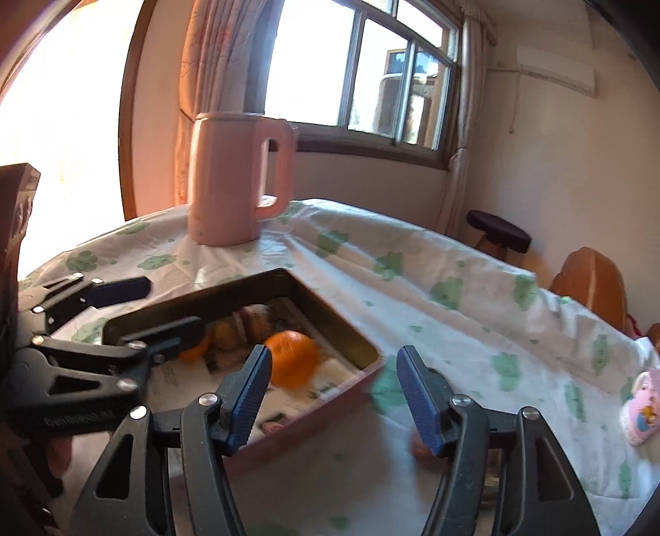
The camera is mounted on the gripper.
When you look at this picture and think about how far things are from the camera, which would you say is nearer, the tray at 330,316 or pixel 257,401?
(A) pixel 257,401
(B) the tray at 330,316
(A) pixel 257,401

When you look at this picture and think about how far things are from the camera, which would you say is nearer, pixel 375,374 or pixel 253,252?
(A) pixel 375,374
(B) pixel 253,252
(A) pixel 375,374

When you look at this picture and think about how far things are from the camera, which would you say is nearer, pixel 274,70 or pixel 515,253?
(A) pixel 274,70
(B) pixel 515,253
(A) pixel 274,70

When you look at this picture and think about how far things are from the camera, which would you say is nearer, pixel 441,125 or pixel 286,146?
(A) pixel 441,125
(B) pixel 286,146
(B) pixel 286,146

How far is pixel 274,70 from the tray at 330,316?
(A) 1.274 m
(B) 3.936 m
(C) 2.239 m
(A) 1.274 m

